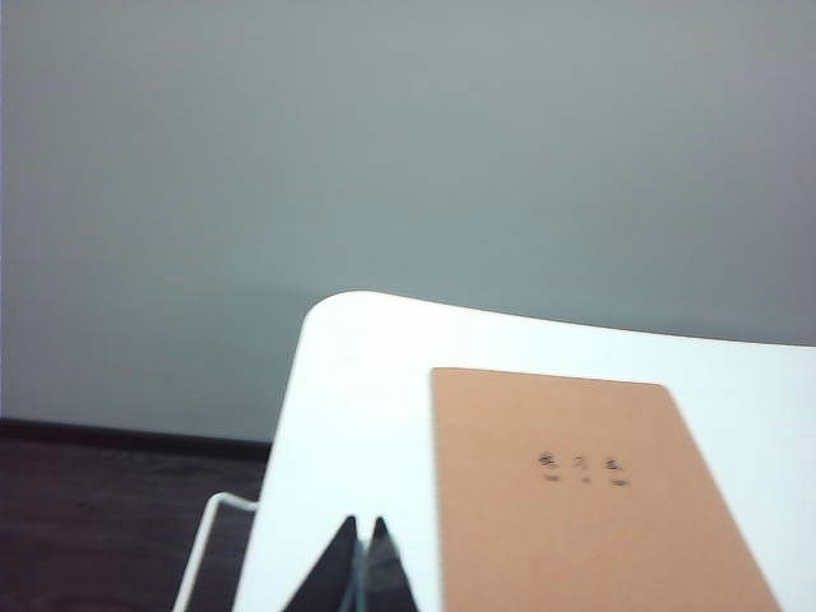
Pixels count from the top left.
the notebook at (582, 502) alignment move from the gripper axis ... 10.4 centimeters right and 18.9 centimeters down.
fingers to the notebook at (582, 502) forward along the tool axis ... 18.1 centimeters.
